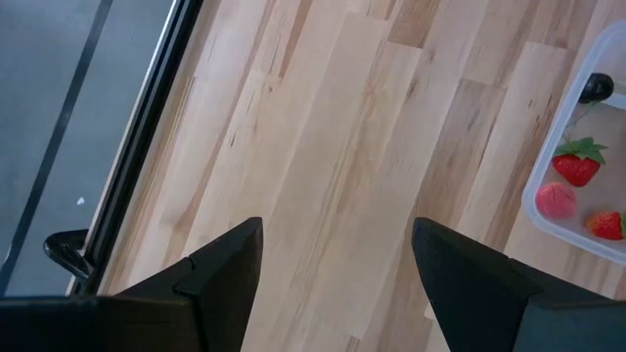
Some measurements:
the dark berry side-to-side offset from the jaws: 22.4 centimeters right
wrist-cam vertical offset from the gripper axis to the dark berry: 3.7 centimeters up
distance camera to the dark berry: 26.3 centimeters
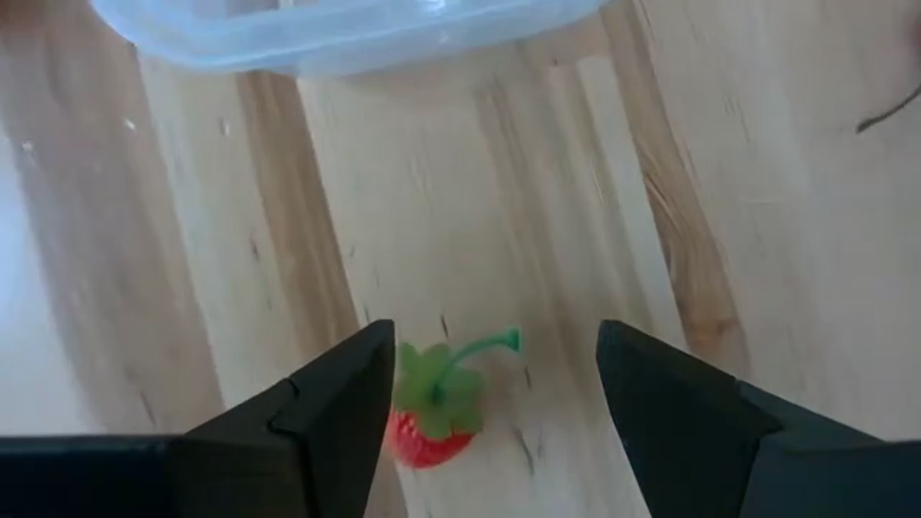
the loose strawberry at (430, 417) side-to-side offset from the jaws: 2.0 centimeters left
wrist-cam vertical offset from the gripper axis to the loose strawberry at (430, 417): 3.1 centimeters down
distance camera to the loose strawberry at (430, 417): 13.3 centimeters
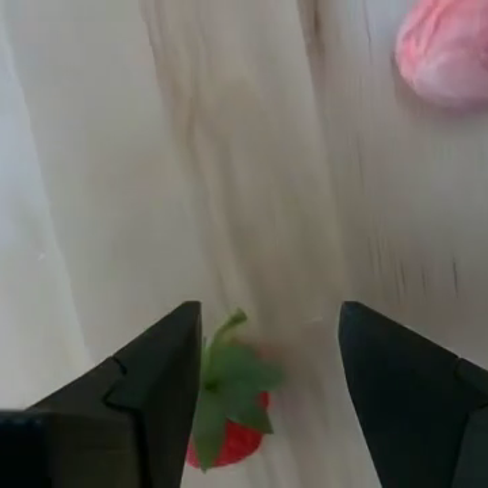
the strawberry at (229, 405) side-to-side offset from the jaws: 1.3 centimeters left
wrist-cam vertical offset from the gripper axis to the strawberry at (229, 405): 3.2 centimeters down
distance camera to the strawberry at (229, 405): 12.8 centimeters
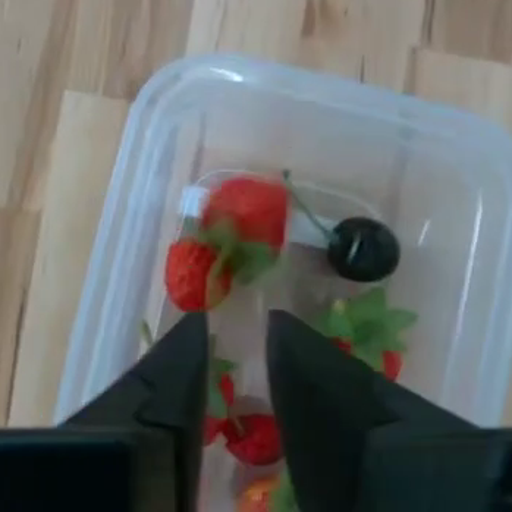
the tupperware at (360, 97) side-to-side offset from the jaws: 3.6 centimeters right
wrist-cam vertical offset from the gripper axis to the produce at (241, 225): 0.9 centimeters up
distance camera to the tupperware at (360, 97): 13.8 centimeters
